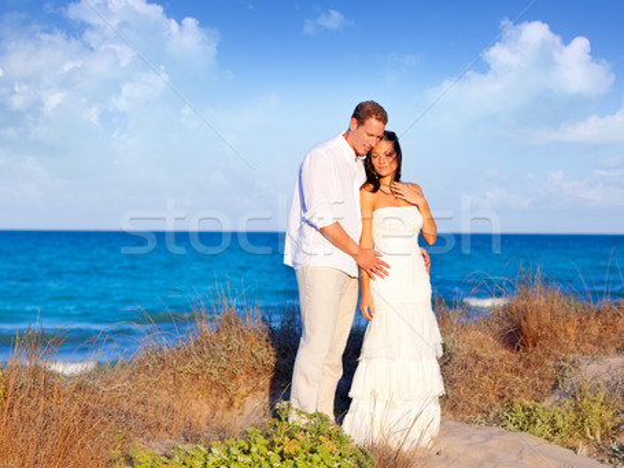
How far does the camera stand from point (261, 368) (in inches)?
248

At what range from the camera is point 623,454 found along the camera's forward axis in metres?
4.49

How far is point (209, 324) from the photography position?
22.1 feet

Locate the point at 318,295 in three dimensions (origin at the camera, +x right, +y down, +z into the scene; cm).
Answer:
(5, 42, 406)

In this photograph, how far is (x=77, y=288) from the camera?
2342 cm

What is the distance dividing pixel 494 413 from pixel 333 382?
175 cm

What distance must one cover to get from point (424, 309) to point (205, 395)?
2649 mm

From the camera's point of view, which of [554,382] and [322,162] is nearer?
[322,162]

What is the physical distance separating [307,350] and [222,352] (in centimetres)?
233

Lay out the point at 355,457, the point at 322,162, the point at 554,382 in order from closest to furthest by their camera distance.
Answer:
the point at 355,457 < the point at 322,162 < the point at 554,382

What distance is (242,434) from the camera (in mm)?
4871

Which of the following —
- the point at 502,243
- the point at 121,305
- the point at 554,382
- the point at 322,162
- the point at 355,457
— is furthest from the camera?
the point at 502,243

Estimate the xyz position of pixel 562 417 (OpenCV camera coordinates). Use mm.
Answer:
(2111, 1545, 4996)

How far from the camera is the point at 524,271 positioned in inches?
297

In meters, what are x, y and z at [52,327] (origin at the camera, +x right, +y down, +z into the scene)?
(-6.19, 2.22, 14.11)

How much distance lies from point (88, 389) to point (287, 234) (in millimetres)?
2078

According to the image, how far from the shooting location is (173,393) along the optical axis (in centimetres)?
595

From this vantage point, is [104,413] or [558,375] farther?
[558,375]

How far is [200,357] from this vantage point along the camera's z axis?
20.6 ft

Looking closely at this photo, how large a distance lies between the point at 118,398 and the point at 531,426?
3559mm

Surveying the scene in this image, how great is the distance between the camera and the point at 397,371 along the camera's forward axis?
4.52m

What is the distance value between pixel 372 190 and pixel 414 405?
65.7 inches

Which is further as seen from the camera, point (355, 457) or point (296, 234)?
point (296, 234)
